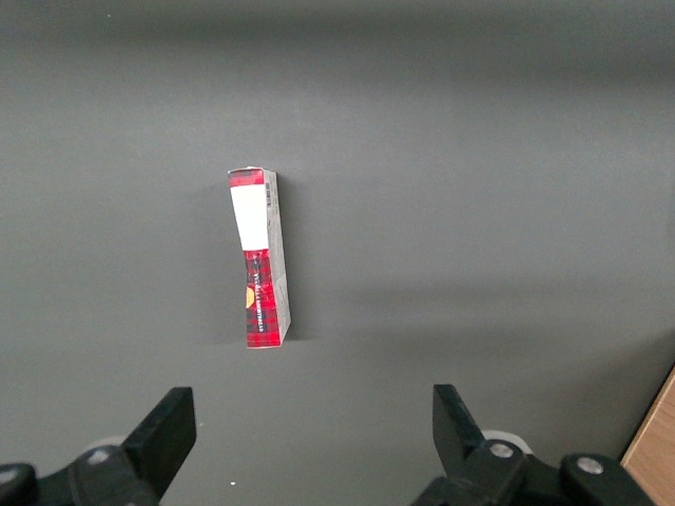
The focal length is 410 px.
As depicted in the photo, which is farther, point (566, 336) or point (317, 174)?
point (566, 336)

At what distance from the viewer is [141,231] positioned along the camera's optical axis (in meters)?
0.528

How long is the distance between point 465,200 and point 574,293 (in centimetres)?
19.7

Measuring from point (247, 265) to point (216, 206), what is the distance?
0.296ft

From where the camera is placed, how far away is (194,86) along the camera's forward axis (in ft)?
1.622

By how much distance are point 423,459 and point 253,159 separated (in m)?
0.499

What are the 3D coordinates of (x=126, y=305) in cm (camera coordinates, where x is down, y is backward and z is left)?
(6.3, -54.7, 28.8)

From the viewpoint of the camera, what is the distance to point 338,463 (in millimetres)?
602

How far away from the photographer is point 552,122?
50.3 cm

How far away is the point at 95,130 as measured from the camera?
504 mm

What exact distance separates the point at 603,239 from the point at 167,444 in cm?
57.8

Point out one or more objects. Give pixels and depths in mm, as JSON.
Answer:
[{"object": "carton", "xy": [261, 258], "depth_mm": 479}]

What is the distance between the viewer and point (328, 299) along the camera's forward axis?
54.7cm

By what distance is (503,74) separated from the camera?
491 mm

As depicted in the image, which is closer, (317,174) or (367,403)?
(317,174)

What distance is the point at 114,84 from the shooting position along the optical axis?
0.494 m

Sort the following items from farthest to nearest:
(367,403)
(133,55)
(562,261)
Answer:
(367,403) → (562,261) → (133,55)

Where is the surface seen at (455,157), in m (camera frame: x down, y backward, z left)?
(-0.126, -0.511, -0.143)
